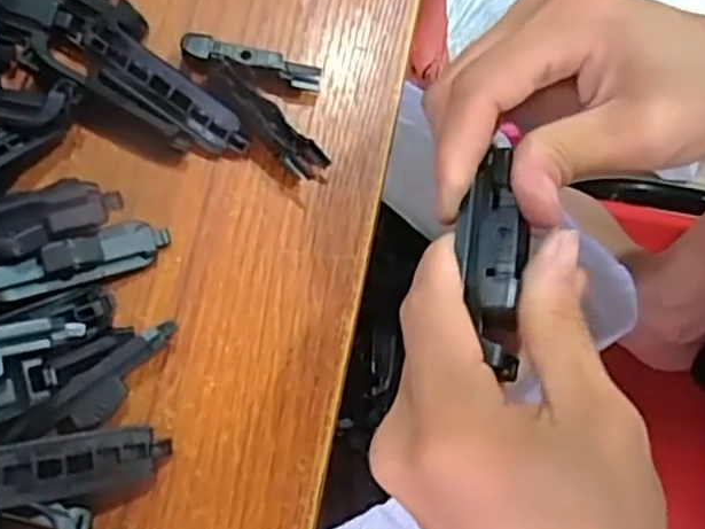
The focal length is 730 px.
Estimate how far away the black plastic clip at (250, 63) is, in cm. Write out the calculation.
Endpoints: (180, 42), (321, 81)
Physical size: about 5.9 cm
Apparent size = sqrt((321 - 180)^2 + (81 - 42)^2) = 146 px
Distance from the camera = focal length * physical size / apparent size = 730 * 5.9 / 146 = 29.5 cm
